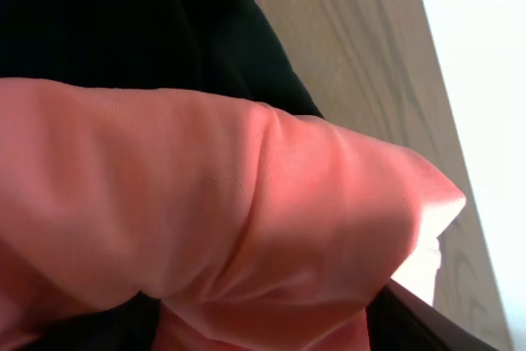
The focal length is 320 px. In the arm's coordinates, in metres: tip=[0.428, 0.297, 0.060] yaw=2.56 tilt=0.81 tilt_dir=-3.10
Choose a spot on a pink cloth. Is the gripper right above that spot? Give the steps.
Pink cloth: pixel (218, 204)
Where the gripper would land: (254, 288)
Error right in the picture ~ -0.013 m
Error up in the picture ~ 0.026 m
Picture right, in the arm's axes = (cos(yaw), sin(yaw)) = (cos(2.56), sin(2.56)) = (-0.836, 0.549)
Picture up, in the arm's axes = (-sin(yaw), cos(yaw)) = (-0.549, -0.836)
Move = error right * picture right + error up * picture up = -0.013 * (-0.836, 0.549) + 0.026 * (-0.549, -0.836) = (-0.003, -0.029) m
New position = tip + move = (0.428, 0.297) + (-0.003, -0.029) = (0.425, 0.268) m
Distance to move = sqrt((-0.003)**2 + (-0.029)**2) = 0.029 m
Lined up (within 0.02 m)? 0.029 >= 0.02, so no
